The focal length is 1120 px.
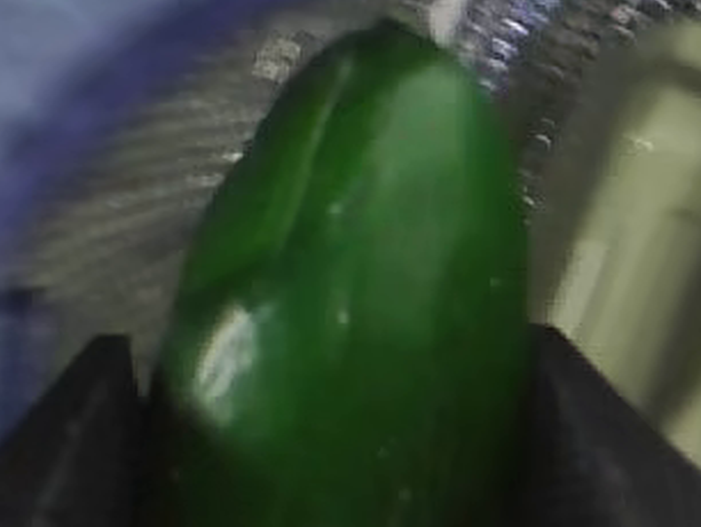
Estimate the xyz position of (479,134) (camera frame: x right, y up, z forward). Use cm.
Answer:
(1.2, 1.2, 10.3)

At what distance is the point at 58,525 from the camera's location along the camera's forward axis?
0.274 ft

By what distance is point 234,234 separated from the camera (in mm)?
101

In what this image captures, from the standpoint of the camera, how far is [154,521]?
0.105 m

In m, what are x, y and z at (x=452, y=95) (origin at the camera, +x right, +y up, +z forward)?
(0.009, 0.015, 0.101)

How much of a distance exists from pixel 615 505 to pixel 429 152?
33 mm

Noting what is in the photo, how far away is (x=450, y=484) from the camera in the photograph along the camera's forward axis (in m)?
0.101

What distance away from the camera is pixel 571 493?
0.093m

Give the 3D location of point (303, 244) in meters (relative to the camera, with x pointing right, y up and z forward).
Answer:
(-0.004, 0.002, 0.096)

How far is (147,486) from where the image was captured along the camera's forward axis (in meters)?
0.108

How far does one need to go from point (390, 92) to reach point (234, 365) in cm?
2.8

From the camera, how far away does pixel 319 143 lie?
0.098 meters

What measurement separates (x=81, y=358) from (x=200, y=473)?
18mm

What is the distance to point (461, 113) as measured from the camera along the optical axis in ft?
0.332

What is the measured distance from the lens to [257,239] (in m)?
0.098

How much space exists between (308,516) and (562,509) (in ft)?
0.069
